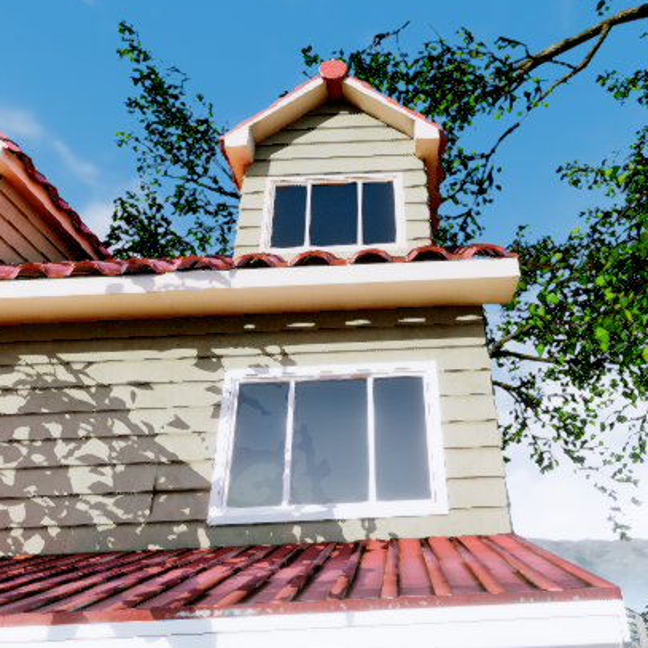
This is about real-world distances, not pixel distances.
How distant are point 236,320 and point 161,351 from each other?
2.49ft

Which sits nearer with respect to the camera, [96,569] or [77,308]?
[96,569]

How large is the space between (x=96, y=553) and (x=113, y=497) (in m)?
0.46

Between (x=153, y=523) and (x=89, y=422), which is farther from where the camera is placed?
(x=89, y=422)

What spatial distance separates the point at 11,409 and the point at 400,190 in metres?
4.44

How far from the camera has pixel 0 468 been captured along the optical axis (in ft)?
16.0

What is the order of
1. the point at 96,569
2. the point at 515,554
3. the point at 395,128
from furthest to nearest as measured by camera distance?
the point at 395,128 > the point at 96,569 > the point at 515,554

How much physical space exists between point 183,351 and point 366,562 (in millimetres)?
2889

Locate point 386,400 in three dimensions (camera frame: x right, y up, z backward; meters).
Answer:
(0.60, -0.71, -4.70)

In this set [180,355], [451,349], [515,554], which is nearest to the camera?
[515,554]

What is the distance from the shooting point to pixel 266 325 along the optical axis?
5199mm

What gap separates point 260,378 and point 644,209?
1893 centimetres

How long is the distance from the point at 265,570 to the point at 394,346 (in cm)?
248

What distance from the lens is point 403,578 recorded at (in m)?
2.57

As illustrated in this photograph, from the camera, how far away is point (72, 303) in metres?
5.22

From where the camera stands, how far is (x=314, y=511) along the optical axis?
14.0 feet

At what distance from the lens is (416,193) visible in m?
5.75

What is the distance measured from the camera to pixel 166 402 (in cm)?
495

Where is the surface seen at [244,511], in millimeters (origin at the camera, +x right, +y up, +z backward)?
(-638, -1579, -4369)

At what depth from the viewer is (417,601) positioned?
6.83 ft

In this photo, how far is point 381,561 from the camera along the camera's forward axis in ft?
10.3

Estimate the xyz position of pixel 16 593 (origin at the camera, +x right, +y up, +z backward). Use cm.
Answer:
(-154, -138, -281)

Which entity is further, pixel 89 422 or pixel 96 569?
pixel 89 422
